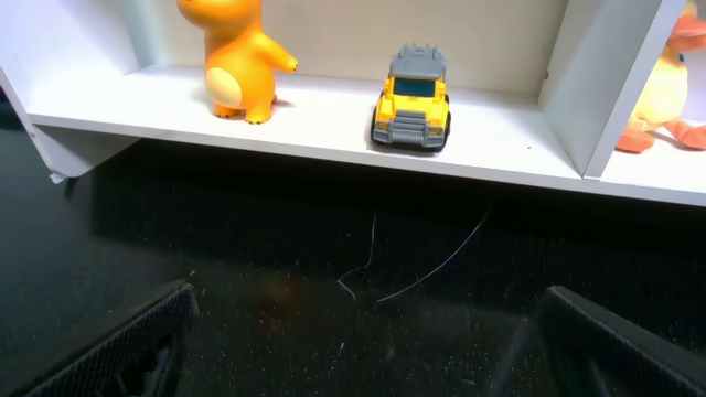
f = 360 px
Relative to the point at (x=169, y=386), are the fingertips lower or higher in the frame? Higher
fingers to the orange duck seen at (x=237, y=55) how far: 28.0 centimeters
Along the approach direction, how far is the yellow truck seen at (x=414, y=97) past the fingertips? 20.7 centimeters
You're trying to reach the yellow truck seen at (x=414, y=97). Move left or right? Right
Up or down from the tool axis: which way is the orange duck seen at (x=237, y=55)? Up
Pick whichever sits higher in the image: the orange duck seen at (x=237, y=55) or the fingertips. The orange duck seen at (x=237, y=55)
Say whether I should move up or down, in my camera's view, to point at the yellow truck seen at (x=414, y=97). Up
